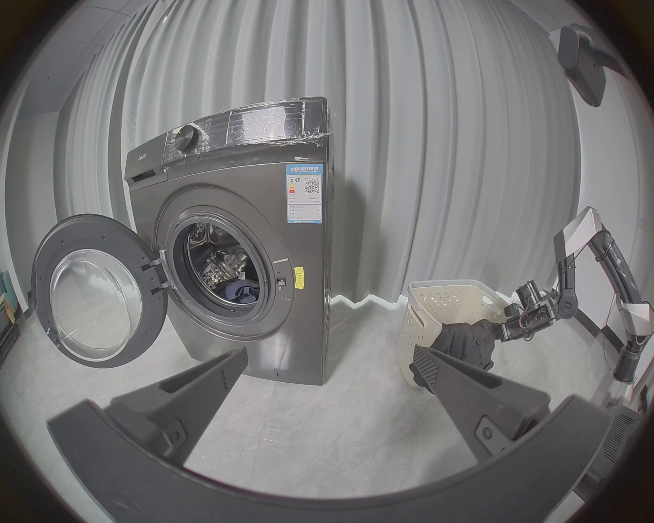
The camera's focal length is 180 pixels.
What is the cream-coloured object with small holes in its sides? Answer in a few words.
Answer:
A plastic basket
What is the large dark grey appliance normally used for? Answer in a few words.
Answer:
Washing clothes
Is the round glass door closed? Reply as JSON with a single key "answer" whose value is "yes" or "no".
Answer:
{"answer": "no"}
So how far away from us is the point at (236,310) in this picture? Use inches.
Answer:
Around 20.8 inches.
Which sits in front relative to the camera, the grey washing machine @ (259,232) or the drum @ (235,263)?
Answer:
The grey washing machine, it seems.
